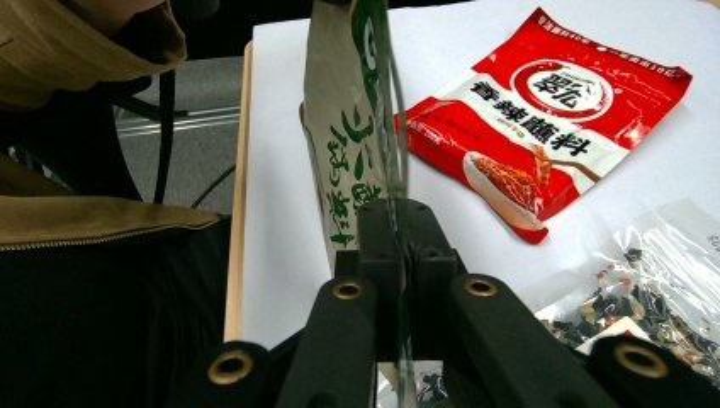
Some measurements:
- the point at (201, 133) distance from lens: 126 cm
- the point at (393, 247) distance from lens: 8 cm
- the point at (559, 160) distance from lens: 28 cm
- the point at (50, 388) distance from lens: 22 cm
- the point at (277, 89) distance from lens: 36 cm
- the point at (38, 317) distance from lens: 24 cm
